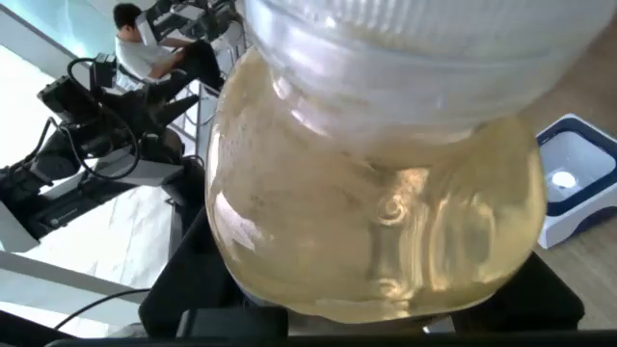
Tell me how far into the scene point (597,160) sits, measured from the camera. Say it as you would aloud.
=> Thirty-one centimetres.
Give me the depth of point (581,105). Say it as you would aloud.
=> Forty-two centimetres.
Compare point (555,111) with point (592,153): which one is closer to the camera?
=> Point (592,153).
Estimate the camera's range to point (580,127). Say it as you would aloud.
=> Thirty-three centimetres.
What's the depth of point (586,177) in this frame? Say it as you would aloud.
=> Thirty-one centimetres.
camera to point (597,166) distance pls
Say it as you would aloud.
=> Thirty-one centimetres.
